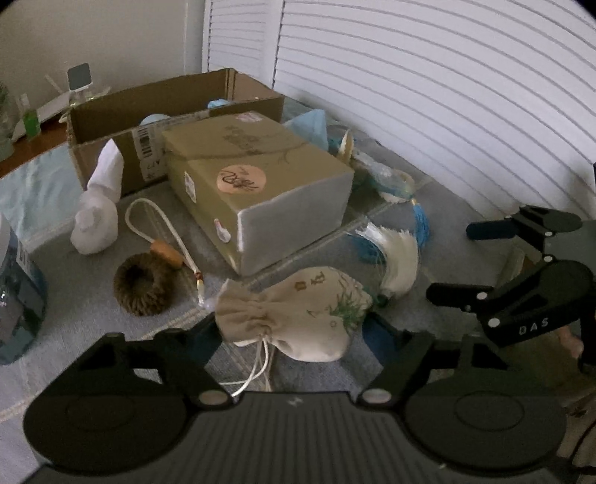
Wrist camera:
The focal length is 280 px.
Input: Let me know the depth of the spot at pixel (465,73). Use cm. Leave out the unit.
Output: 23.0
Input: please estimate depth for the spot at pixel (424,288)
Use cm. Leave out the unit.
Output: 19.9
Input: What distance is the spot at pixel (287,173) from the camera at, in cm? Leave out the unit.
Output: 16.9
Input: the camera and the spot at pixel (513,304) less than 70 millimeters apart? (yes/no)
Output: No
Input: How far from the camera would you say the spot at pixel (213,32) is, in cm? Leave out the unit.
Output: 64.9
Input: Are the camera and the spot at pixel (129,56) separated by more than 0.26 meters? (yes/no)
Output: Yes
